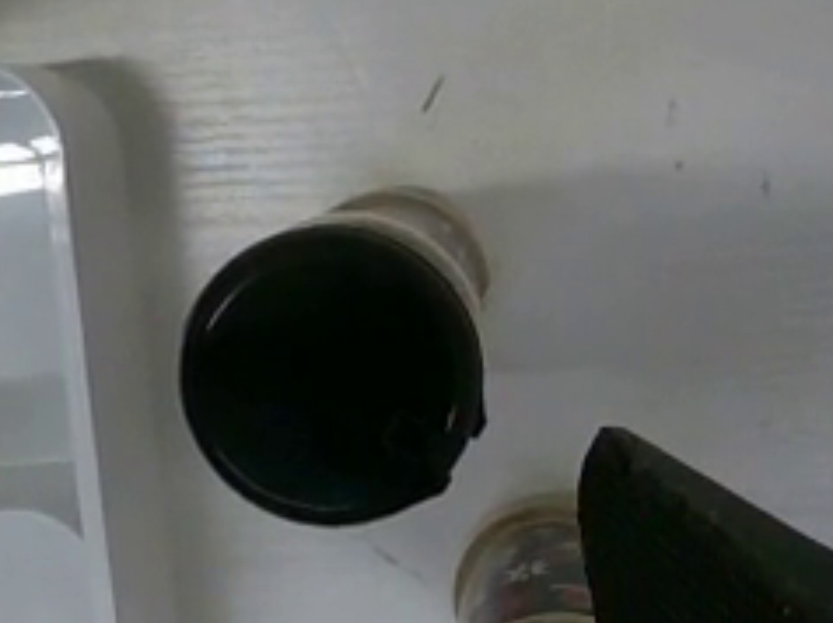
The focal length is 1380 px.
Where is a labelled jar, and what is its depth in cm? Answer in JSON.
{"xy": [334, 365], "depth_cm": 18.3}
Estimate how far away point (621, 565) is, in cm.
13.0
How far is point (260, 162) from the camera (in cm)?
28.7
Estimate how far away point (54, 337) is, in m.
0.298
